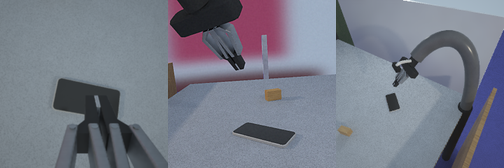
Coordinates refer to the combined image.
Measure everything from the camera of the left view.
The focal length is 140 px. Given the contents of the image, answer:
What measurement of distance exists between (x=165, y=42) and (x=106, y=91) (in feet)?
0.765

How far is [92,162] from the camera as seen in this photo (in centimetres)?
8.7

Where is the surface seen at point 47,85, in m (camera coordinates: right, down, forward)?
(-0.080, 0.002, 0.310)

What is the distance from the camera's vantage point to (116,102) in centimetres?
33.0

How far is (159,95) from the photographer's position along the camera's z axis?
0.369 m

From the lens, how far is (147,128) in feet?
1.127

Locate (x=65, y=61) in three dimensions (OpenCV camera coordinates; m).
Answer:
(-0.042, -0.052, 0.330)

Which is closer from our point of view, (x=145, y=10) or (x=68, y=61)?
(x=68, y=61)

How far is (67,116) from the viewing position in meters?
0.307

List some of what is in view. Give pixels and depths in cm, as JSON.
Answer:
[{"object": "phone", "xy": [76, 93], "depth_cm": 31.3}]

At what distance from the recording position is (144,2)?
1.374ft

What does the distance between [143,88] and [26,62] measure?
0.285 m

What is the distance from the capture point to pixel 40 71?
313mm

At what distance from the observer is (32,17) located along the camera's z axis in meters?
0.333

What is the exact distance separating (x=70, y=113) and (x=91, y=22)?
234mm

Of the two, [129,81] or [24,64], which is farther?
[129,81]

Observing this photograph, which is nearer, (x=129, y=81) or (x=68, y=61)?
(x=68, y=61)
